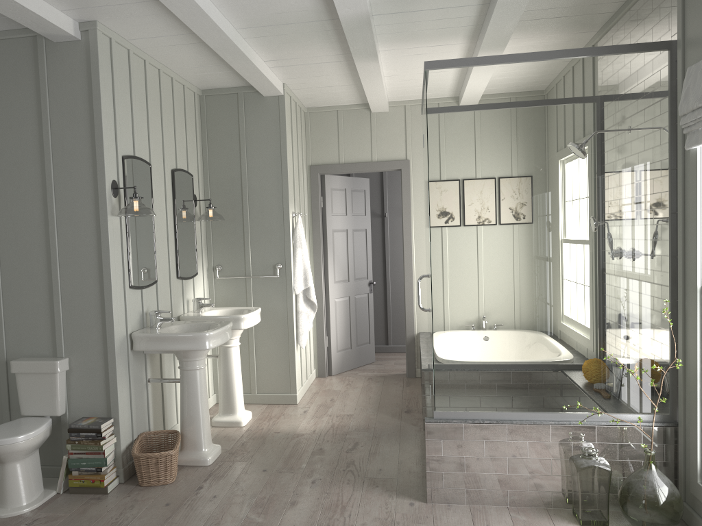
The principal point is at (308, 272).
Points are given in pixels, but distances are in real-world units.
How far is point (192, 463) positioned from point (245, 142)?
2724 mm

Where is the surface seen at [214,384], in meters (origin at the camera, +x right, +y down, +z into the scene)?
(-0.85, 1.01, 5.44)

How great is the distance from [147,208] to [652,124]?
2.79 metres

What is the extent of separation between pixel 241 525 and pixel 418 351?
11.2ft

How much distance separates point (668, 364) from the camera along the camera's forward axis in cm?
307

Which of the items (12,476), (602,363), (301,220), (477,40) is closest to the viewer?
(602,363)

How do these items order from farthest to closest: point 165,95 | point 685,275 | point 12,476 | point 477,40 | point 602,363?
point 165,95 > point 477,40 > point 12,476 > point 602,363 > point 685,275

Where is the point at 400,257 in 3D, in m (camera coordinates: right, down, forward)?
(1.12, -0.18, 7.41)

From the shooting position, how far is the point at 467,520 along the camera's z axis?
10.1 feet

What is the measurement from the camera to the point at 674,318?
3034 mm

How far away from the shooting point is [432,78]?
318 cm

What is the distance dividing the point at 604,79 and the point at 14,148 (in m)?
3.36

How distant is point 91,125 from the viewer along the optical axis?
3615 mm

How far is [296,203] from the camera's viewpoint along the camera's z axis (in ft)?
18.1

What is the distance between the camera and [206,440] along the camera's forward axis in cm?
403

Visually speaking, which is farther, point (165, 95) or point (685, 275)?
point (165, 95)

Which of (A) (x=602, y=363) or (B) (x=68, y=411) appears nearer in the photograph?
(A) (x=602, y=363)

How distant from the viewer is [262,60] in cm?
445

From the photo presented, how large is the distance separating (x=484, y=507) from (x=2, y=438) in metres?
2.62

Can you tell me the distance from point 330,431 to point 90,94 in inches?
112

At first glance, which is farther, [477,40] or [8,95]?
[477,40]

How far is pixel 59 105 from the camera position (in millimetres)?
3639

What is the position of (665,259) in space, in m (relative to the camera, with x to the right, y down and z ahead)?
(1.79, -0.06, 3.04)
